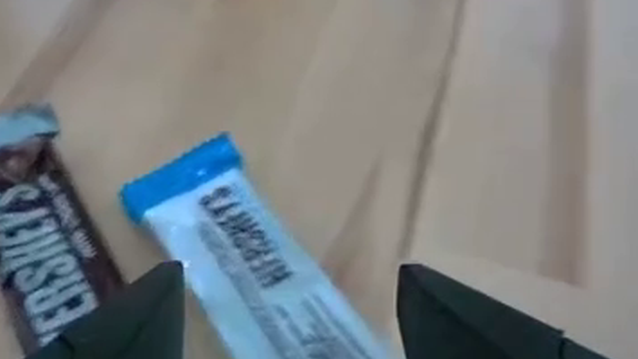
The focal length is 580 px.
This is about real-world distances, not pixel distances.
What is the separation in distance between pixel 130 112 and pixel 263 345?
8.9 centimetres

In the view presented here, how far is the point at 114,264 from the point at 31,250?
2.0 centimetres

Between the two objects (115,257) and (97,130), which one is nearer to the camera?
(115,257)

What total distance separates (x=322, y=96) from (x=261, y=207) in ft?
0.183

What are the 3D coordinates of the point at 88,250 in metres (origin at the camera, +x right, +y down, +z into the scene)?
(-0.056, 0.017, 0.136)

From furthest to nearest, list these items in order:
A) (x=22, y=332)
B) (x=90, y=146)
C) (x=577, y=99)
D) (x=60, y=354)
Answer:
(x=577, y=99) > (x=90, y=146) > (x=22, y=332) > (x=60, y=354)

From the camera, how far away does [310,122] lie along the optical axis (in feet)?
0.590

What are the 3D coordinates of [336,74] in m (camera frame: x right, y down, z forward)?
(0.005, -0.034, 0.194)

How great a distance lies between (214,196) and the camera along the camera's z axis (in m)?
0.145

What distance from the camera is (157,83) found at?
0.184 metres

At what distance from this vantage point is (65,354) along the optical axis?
6.5 centimetres

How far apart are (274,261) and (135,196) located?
40 mm

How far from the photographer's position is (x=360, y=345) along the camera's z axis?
0.128 m

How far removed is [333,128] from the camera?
0.179 m

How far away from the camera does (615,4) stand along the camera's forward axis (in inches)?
9.12

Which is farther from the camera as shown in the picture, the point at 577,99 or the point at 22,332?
the point at 577,99

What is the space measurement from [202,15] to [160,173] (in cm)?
8.1

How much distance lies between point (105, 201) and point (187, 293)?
0.037 metres

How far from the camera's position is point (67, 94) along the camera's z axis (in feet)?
0.581

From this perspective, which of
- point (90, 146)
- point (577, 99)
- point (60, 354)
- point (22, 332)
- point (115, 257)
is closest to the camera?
point (60, 354)

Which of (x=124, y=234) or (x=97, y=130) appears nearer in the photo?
(x=124, y=234)

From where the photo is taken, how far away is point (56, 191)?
0.473ft

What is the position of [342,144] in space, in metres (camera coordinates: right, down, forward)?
(0.006, -0.010, 0.176)
